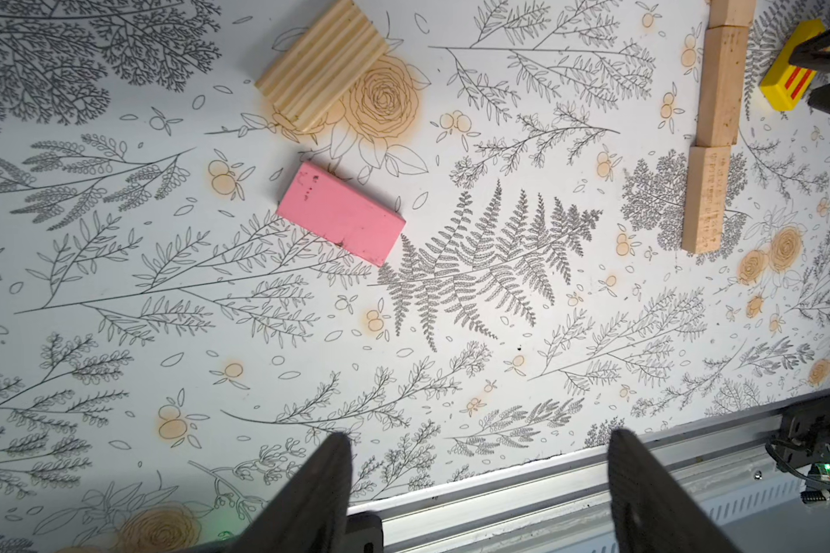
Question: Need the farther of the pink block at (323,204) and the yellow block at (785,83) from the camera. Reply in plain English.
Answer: The yellow block is the farther one.

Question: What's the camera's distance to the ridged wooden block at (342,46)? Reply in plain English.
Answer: 189 millimeters from the camera.

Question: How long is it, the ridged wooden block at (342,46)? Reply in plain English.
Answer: Around 60 millimeters, longest side.

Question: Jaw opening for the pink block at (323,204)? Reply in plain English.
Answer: My estimate is 28 millimeters.

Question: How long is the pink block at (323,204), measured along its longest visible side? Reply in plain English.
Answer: Probably 60 millimeters.

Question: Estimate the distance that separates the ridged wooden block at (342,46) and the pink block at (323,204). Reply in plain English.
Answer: Estimated: 73 millimeters.

